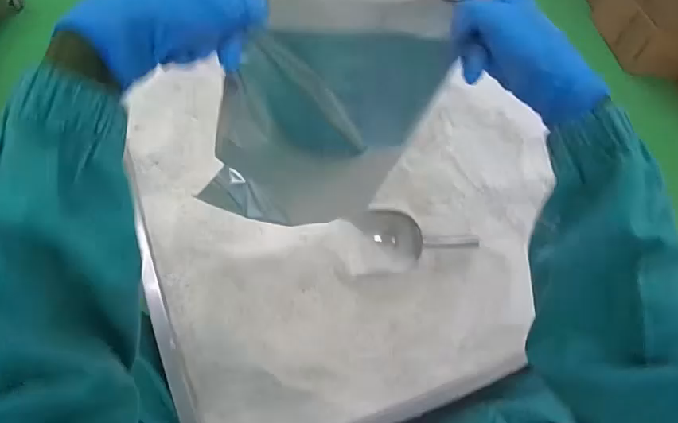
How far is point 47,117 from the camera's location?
0.595ft

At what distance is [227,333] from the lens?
1.747ft

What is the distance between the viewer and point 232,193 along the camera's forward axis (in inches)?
18.51

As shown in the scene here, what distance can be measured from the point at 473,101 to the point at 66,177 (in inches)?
22.68

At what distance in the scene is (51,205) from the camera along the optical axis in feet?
0.614

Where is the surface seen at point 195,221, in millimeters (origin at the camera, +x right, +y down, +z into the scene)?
(-179, 11, 596)

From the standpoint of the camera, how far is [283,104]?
1.109 feet

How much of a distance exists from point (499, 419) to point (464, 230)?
270 mm

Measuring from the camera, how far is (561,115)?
0.297 metres

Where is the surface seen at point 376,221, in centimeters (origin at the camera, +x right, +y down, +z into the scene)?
(5.2, 1.4, 67.7)

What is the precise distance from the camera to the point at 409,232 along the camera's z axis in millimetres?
679

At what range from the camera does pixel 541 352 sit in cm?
31.5

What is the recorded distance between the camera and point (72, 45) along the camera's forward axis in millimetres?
190

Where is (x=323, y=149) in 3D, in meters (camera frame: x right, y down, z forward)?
(-0.012, -0.047, 0.369)
